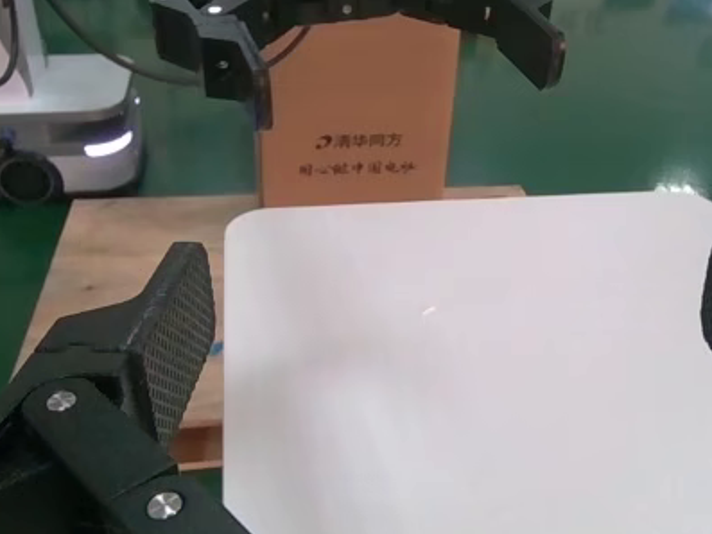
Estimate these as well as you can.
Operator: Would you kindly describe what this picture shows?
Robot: Black robot gripper parts surround a smooth white panel with rounded corners, with a brown box bearing Chinese writing behind it, a wooden surface below, and a white machine on a green floor at the upper left.
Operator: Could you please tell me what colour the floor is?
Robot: Dark green
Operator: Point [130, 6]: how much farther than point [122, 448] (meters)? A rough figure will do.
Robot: 3.5
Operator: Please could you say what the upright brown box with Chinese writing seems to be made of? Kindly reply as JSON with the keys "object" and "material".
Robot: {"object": "brown box", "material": "cardboard"}
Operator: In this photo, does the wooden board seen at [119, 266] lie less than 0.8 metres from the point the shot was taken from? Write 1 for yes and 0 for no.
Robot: 0
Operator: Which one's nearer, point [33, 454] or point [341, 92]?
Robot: point [33, 454]
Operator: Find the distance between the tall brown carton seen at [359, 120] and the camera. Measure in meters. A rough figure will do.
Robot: 1.5
